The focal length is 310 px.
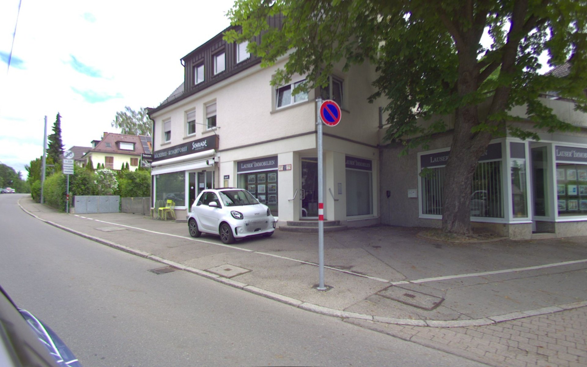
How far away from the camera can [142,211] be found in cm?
1987

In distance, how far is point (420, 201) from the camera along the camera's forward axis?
1143 centimetres

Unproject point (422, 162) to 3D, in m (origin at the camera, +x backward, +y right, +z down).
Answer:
(-11.40, 4.98, -0.72)

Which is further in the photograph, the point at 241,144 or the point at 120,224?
the point at 120,224

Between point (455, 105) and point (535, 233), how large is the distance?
14.8 feet

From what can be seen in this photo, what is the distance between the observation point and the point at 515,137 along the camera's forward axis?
8784 mm

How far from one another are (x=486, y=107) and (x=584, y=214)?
6815 millimetres

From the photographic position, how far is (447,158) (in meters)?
10.5

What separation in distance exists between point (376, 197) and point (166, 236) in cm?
856

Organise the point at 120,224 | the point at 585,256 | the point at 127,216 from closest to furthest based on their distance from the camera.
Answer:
the point at 585,256, the point at 120,224, the point at 127,216

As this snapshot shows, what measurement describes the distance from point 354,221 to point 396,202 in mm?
2174

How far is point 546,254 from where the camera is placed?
704cm

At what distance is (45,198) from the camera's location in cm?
2965

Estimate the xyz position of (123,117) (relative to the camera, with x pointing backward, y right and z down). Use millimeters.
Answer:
(-68139, -37069, -14178)

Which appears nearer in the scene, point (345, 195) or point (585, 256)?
point (585, 256)

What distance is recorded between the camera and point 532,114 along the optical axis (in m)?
8.25

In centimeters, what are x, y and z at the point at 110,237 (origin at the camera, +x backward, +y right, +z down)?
(-1071, -627, 188)

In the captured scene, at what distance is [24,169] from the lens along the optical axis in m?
49.7

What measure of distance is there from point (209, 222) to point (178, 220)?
774 centimetres

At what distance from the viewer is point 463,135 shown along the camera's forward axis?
844cm

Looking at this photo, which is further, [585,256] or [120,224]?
[120,224]

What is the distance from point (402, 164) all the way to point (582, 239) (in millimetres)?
5714

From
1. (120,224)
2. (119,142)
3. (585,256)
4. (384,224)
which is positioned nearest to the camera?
(585,256)
